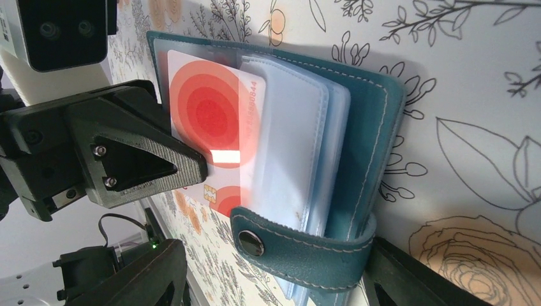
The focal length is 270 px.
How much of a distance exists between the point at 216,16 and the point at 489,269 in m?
0.152

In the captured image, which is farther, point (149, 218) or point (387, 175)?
point (149, 218)

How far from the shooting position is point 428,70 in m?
0.067

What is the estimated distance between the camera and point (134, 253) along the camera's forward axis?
0.437 metres

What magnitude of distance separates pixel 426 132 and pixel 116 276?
86 millimetres

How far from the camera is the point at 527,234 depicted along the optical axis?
59 mm

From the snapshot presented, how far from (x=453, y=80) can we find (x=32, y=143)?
18.1 centimetres

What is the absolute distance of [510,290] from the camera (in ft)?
0.211

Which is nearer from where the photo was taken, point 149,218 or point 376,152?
point 376,152

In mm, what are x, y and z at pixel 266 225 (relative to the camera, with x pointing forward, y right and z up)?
(72, -1, -19)

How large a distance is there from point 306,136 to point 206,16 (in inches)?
4.24

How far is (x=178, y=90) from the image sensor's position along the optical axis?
0.449ft

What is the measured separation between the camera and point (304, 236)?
0.071 metres

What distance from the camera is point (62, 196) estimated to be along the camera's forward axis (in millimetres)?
165

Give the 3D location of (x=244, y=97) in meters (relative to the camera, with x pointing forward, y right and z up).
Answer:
(0.113, -0.011, 0.024)

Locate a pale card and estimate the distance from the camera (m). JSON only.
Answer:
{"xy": [214, 121], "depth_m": 0.132}

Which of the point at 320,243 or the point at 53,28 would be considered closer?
the point at 320,243

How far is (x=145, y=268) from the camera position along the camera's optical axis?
7.0 centimetres
